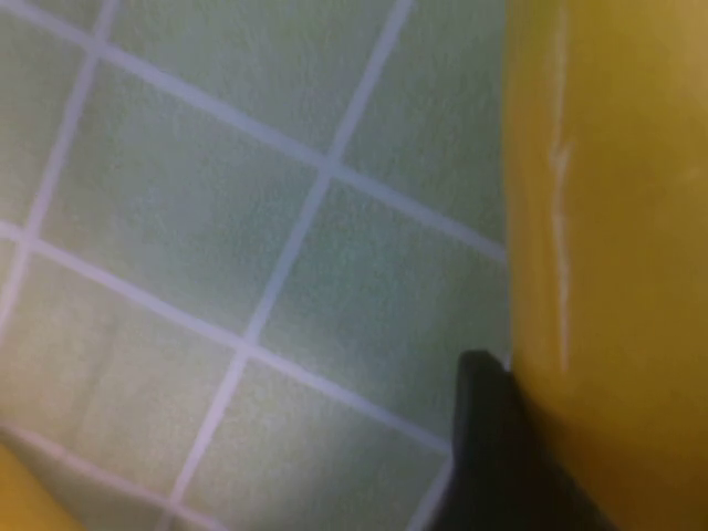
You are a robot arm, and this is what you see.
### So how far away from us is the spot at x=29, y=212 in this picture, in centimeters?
14 centimeters

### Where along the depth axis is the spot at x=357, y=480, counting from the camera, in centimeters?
15 centimeters

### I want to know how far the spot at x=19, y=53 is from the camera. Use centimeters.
13 centimeters

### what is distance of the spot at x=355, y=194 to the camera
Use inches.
5 inches

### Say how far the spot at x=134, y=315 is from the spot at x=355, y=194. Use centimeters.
5 centimeters

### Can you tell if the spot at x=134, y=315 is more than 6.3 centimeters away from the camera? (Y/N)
Y

